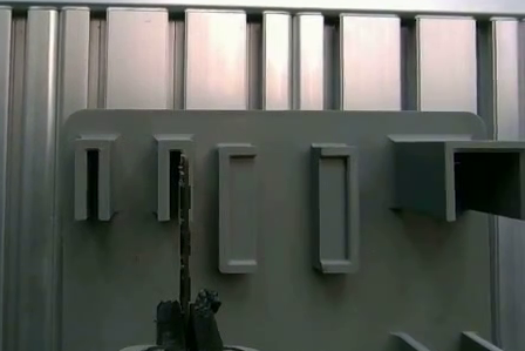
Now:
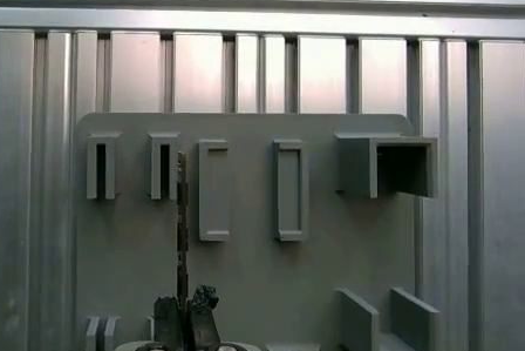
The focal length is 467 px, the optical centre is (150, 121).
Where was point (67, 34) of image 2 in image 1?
[52, 12]
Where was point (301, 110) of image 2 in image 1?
[345, 108]
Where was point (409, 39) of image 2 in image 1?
[479, 18]
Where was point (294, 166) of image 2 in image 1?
[340, 177]
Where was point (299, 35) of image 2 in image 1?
[342, 13]
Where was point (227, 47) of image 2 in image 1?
[252, 29]
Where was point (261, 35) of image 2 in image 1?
[295, 14]
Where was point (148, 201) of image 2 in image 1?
[153, 222]
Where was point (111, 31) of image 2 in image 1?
[108, 7]
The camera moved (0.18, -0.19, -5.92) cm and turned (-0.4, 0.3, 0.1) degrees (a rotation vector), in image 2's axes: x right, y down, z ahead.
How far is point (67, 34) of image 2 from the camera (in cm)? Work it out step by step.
Same point in image 1: (52, 12)
Lens distortion: small
Without the rotation = (52, 12) rotated by (0.4, -0.3, -0.1) degrees = (49, 9)
Disparity in y = 9 - 34 = -25 px
Pixels from centre = 9 - 121 = -112 px
Depth = (focal length · move down - pixels from centre · move ahead) / disparity = (467 · (-0.19) - (-112) · (-5.92)) / (-25) = (-88.73 - 663.04) / (-25) = -751.77 / (-25) = 30.1 cm
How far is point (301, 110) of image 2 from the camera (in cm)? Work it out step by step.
Same point in image 1: (345, 108)
Lens distortion: small
Without the rotation = (345, 108) rotated by (0.4, -0.3, -0.1) degrees = (342, 104)
Disparity in x = 342 - 301 = 41 px
Pixels from centre = 342 - 150 = 192 px
Depth = (focal length · move right - pixels from centre · move ahead) / disparity = (467 · 0.18 - 192 · (-5.92)) / 41 = (84.06 - (-1136.64)) / 41 = 1220.7 / 41 = 29.8 cm
